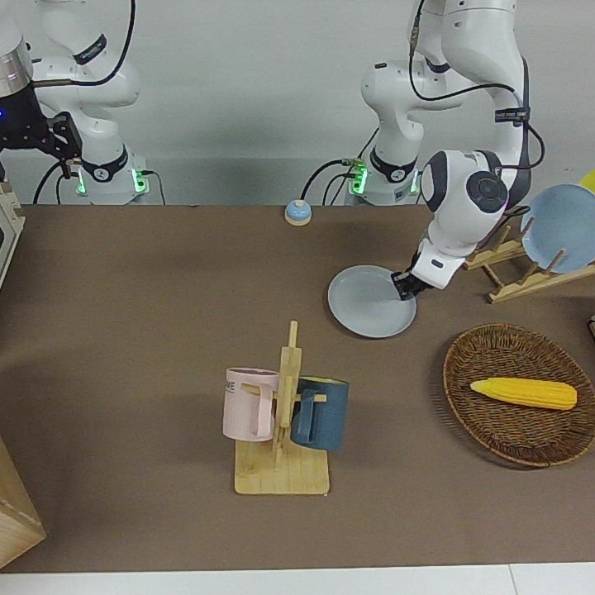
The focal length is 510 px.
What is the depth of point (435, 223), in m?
0.884
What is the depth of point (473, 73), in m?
0.844
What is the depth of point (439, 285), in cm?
89.0
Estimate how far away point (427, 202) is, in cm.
88.2
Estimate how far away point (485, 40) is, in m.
0.796
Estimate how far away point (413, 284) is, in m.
1.027
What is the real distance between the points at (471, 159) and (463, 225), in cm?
12.6
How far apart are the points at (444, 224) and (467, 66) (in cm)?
26.0
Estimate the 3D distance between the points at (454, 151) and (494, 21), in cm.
19.9
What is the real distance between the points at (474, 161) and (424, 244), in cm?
15.9
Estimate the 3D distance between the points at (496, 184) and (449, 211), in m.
0.079
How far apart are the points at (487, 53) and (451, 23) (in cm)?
7.6
